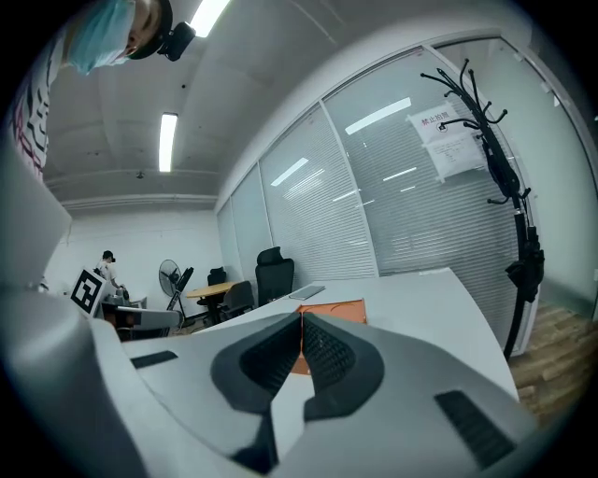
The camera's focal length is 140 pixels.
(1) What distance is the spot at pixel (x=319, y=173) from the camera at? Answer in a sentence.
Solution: The spot at pixel (x=319, y=173) sits 117 cm from the camera.
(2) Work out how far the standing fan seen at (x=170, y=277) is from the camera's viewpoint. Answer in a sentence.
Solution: The range from the camera to the standing fan seen at (x=170, y=277) is 230 cm.
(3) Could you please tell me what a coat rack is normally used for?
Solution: It is normally used for hanging coats, hats and bags.
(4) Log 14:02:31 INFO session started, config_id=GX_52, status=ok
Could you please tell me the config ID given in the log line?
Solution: It is GX_52.
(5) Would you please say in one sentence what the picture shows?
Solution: The picture shows a gripper reaching over a white table in an office with glass partitions, chairs and two people.
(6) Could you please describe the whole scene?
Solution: This is a wide-angle view of an office, with a gripper's dark-tipped jaws in the foreground over a white table with an orange item on it. A glass partition with blinds runs along one side, near a black coat rack, and office chairs and a fan stand further back. A person wearing a face mask is at the upper left, and another person is in the background.
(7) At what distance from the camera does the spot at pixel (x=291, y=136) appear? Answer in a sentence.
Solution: The camera sees the spot at pixel (x=291, y=136) at a depth of 135 cm.
